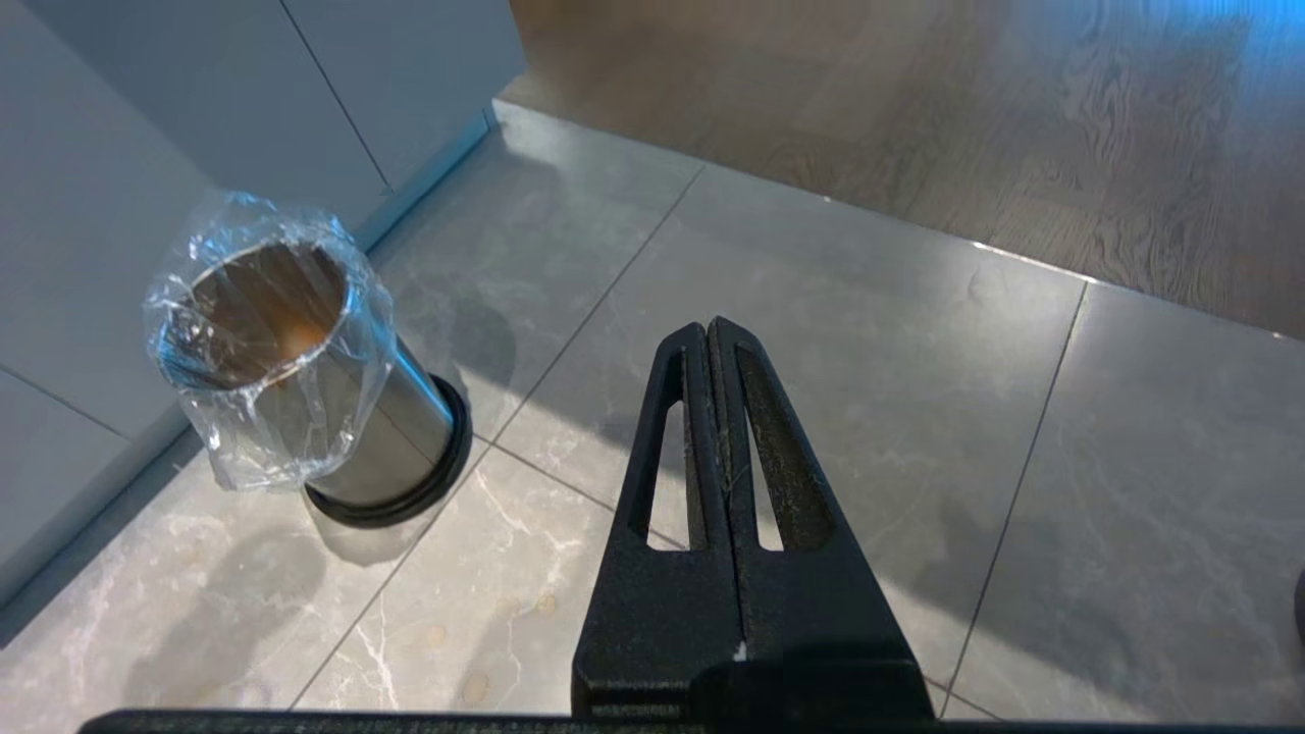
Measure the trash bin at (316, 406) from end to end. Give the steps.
Real size ≈ 37.9 cm
Edges: (197, 234), (396, 521)
Apparent size = √((396 − 197)² + (521 − 234)²) = 349 px
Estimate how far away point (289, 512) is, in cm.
81.8
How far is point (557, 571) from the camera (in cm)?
74.0
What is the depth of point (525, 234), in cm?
101.9
